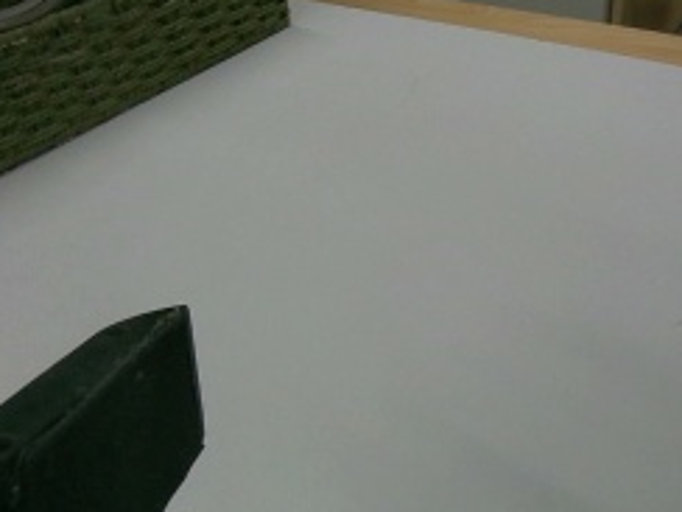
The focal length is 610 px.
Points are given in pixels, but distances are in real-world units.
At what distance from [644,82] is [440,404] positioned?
276 millimetres

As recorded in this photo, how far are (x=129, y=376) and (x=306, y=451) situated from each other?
0.157 metres

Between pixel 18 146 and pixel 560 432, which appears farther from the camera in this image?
pixel 18 146

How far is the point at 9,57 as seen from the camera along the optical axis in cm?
41.4

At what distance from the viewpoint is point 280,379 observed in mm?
253

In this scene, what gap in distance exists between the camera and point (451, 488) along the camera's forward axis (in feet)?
0.655

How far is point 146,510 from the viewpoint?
0.081 metres

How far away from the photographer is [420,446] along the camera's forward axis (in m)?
0.215

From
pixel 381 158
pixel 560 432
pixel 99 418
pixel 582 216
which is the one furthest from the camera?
pixel 381 158

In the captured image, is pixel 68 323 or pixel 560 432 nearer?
pixel 560 432

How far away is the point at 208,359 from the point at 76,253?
12.6cm

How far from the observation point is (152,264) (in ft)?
1.082

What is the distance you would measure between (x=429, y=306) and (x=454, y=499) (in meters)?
0.092

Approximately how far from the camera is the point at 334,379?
247 mm

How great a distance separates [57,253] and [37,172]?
0.101 metres

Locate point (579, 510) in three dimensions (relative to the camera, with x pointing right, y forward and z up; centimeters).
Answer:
(7.7, 18.3, -8.2)

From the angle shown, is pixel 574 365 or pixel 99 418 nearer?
pixel 99 418

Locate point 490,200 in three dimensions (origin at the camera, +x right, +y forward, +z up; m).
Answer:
(0.079, 0.314, 0.029)

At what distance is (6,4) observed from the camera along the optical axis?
1.383ft

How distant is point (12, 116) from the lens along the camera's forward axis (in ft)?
1.396

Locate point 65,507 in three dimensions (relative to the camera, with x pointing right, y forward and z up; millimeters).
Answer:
(-28, 67, -26)

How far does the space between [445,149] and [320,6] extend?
0.291 meters

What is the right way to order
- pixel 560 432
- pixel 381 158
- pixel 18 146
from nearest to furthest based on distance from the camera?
pixel 560 432 < pixel 381 158 < pixel 18 146
